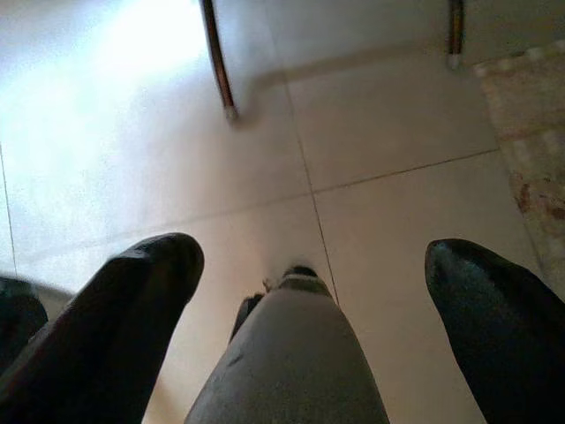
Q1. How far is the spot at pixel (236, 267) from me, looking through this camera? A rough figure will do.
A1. Looks like 0.64 m.

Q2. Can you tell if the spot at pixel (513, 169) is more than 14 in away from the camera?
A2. yes

